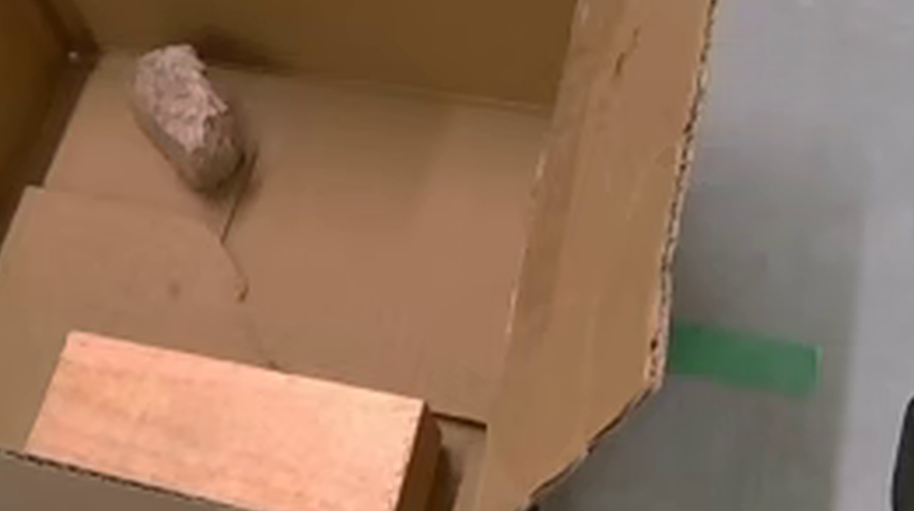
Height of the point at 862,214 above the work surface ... 0 cm
